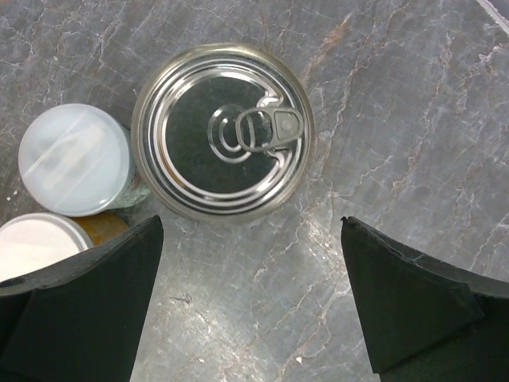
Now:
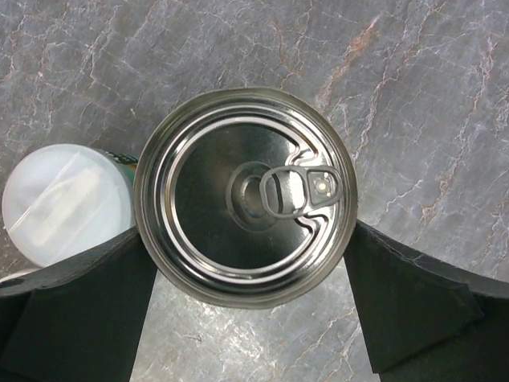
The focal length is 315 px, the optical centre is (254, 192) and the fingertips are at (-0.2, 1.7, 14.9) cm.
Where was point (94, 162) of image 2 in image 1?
[99, 118]
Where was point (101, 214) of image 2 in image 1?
[103, 163]
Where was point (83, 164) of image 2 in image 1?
[90, 120]
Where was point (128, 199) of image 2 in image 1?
[127, 150]
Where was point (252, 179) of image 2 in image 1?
[230, 119]
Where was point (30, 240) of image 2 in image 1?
[41, 184]
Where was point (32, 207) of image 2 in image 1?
[44, 156]
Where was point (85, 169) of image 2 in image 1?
[91, 124]
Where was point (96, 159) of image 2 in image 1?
[101, 116]
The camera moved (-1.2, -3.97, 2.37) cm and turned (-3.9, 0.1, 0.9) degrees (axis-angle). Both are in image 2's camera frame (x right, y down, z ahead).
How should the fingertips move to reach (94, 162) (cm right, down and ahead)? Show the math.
Same point in image 1: (99, 118)
Lens distortion: small
Corrected for the turn = (99, 118) rotated by (3.9, -0.1, -0.9) degrees = (94, 97)
Shift in y = 97 - 162 = -65 px
Pixels from centre = 97 - 192 = -95 px
Depth = (focal length * move down - pixels from centre * move ahead) / shift = (315 * (-3.97) - (-95) * 2.37) / (-65) = (-1250.55 - (-225.15)) / (-65) = -1025.4 / (-65) = 15.8 cm
Right of the camera = (x - centre x) * depth / focal length = (94 - 254) * 15.8 / 315 = -8.0 cm
Down from the camera = (y - centre y) * depth / focal length = (162 - 192) * 15.8 / 315 = -1.5 cm
From the fingertips = (right, down, depth) - fingertips = (-8.0, -1.5, 15.8) - (-0.2, 1.7, 14.9) = (-7.8, -3.2, 0.9) cm
If I closed now, would that point be between the fingertips? no
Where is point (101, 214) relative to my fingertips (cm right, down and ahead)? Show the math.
Same point in image 1: (103, 163)
Lens distortion: small
Corrected for the turn = (103, 163) rotated by (3.9, -0.1, -0.9) degrees = (100, 144)
Shift in y = 144 - 214 = -70 px
Pixels from centre = 144 - 192 = -48 px
Depth = (focal length * move down - pixels from centre * move ahead) / shift = (315 * (-3.97) - (-48) * 2.37) / (-70) = (-1250.55 - (-113.76)) / (-70) = -1136.79 / (-70) = 16.2 cm
Right of the camera = (x - centre x) * depth / focal length = (101 - 254) * 16.2 / 315 = -7.9 cm
Down from the camera = (y - centre y) * depth / focal length = (214 - 192) * 16.2 / 315 = 1.1 cm
From the fingertips = (right, down, depth) - fingertips = (-7.9, 1.1, 16.2) - (-0.2, 1.7, 14.9) = (-7.7, -0.6, 1.3) cm
If I closed now, would that point be between the fingertips? no
